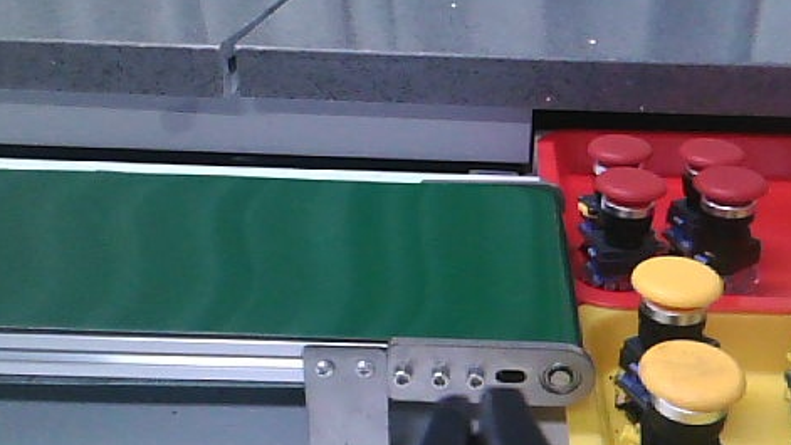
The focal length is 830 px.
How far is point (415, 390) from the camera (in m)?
0.33
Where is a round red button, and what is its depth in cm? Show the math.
Position in the image: (630, 187)
Edge pixels: (596, 181), (662, 193)
Apparent size = sqrt((662 - 596)^2 + (193 - 181)^2) = 67 px
Actual size: about 3.5 cm
Distance from the camera = focal length * actual size / apparent size = 830 * 3.5 / 67 = 43.4 cm
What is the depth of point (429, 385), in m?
0.33
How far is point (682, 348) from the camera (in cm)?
31.4
